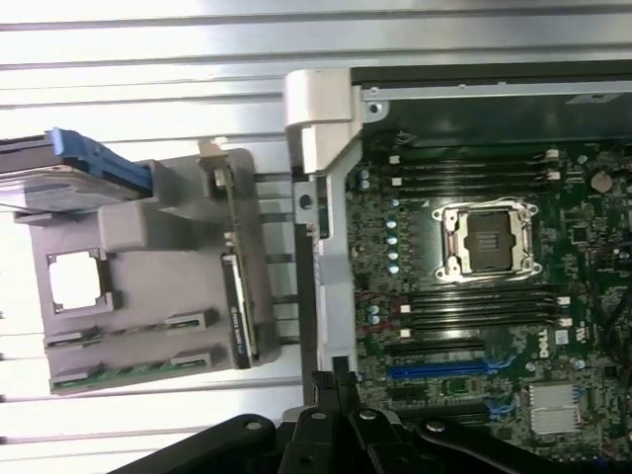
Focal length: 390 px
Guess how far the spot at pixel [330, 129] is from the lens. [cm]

That's 21.6 cm.

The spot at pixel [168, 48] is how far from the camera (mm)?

The spot at pixel [168, 48] sits about 382 mm away.

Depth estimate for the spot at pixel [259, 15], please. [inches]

15.2 in or so.

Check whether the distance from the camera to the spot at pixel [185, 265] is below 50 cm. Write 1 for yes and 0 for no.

1

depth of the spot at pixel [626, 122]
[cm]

It's about 30.6 cm away.

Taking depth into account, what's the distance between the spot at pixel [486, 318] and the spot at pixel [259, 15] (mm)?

I get 369 mm.

